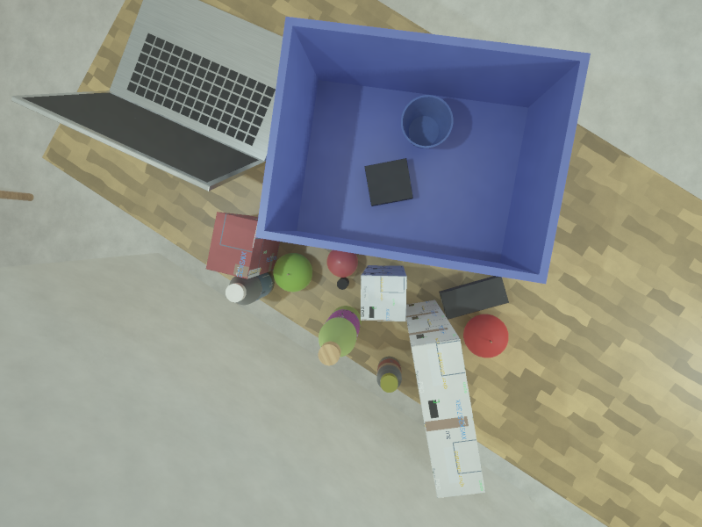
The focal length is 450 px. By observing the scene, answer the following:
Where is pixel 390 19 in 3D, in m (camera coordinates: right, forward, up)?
(0.072, 0.798, 0.436)

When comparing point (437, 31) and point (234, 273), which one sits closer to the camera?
point (234, 273)

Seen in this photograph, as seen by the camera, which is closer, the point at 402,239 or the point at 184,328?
the point at 402,239

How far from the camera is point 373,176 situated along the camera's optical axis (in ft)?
2.598

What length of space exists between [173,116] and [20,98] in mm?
235

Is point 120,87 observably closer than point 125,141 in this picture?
No

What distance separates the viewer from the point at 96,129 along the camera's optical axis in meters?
0.668

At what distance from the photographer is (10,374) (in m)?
0.711

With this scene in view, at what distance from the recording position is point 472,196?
2.641 ft

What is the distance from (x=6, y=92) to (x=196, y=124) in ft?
4.263

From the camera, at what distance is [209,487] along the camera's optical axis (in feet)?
2.418

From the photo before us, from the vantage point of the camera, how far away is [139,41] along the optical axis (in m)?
0.830

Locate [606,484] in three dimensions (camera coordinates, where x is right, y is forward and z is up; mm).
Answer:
(473, 824, -408)

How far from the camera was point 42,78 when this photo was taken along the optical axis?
160.6cm

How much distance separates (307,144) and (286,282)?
25.3cm

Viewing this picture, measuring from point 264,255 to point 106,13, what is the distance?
1383mm

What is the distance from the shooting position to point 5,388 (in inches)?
26.82
